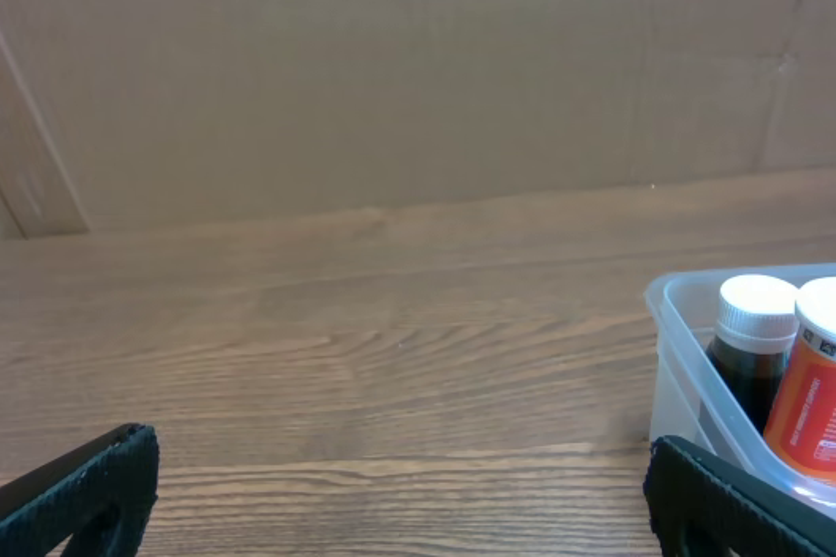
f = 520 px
> Fingertips to the dark bottle, what's the distance? Answer in inches. Reply in plain English.
Right now, the dark bottle is 7.0 in from the gripper tips.
> Relative to where the hand is now, is the container located at <700, 415> left or right? Reply in plain English.
Measured against the claw, the container located at <700, 415> lies right.
> Distance the end effector must still advance to come level with the container located at <700, 415>? Answer in inches. Reply in plain English.
Depth-wise, along the approach, the container located at <700, 415> lies in front of the fingers by 3.4 in.
